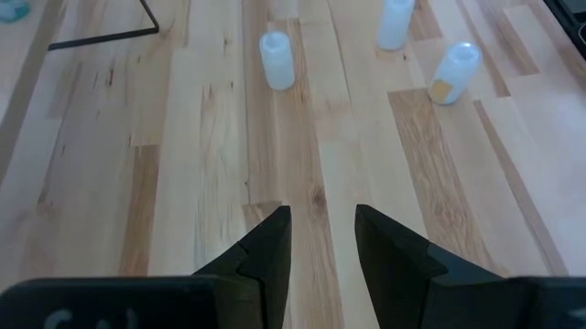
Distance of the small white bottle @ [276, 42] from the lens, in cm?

approximately 30.7 cm

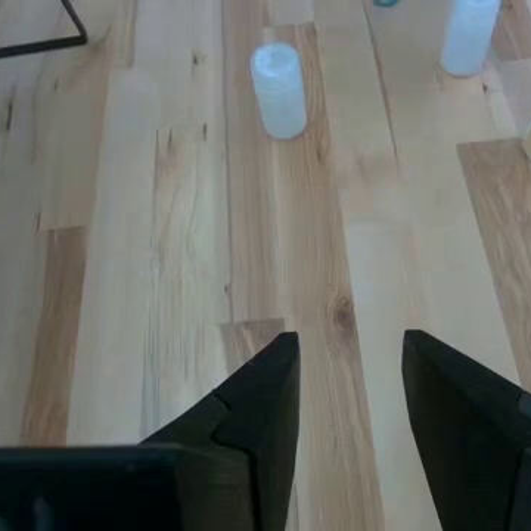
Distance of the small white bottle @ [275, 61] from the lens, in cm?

approximately 30.5 cm

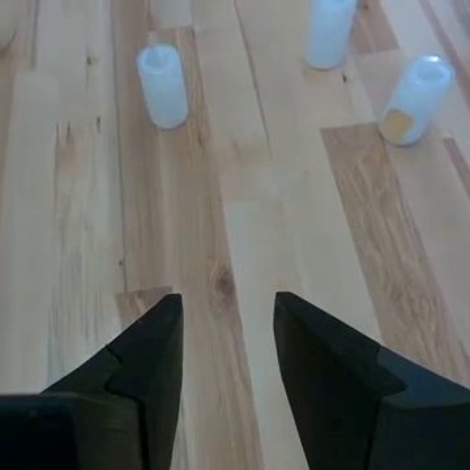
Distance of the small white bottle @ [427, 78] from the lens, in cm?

approximately 28.5 cm

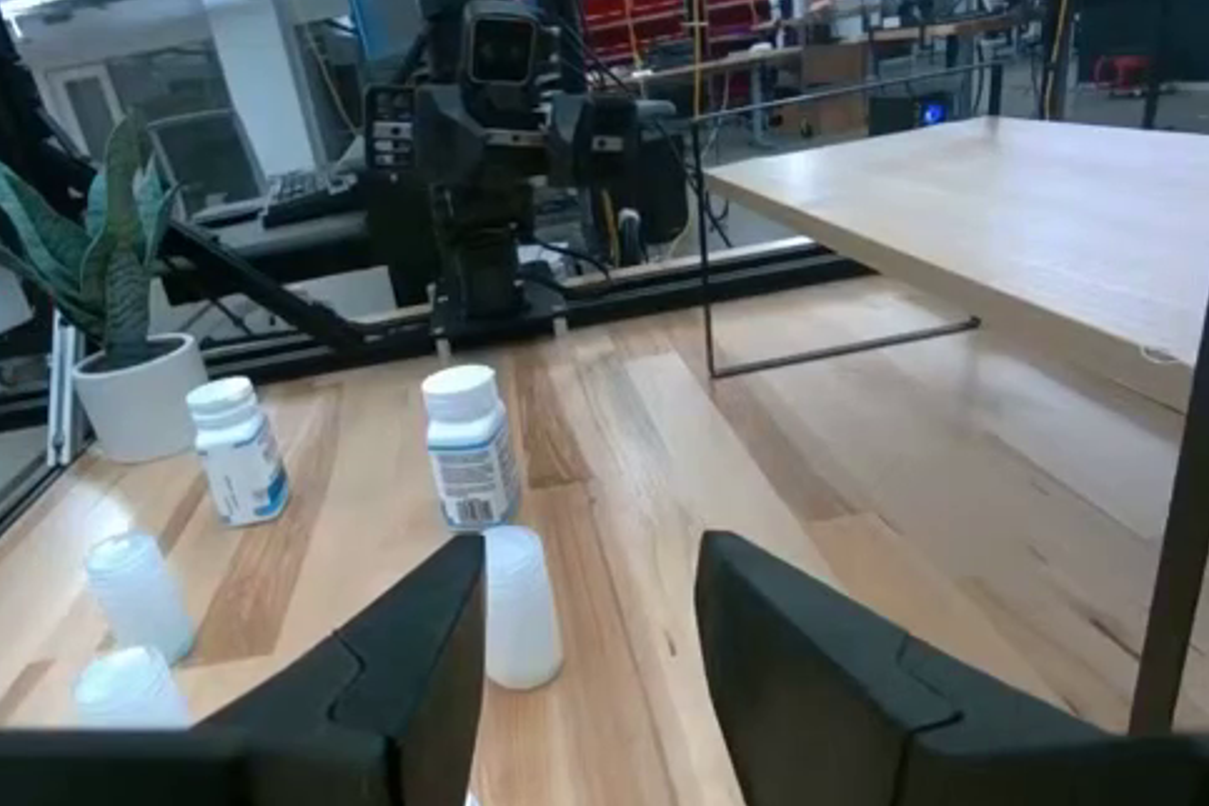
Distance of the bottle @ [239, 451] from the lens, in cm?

approximately 48.8 cm

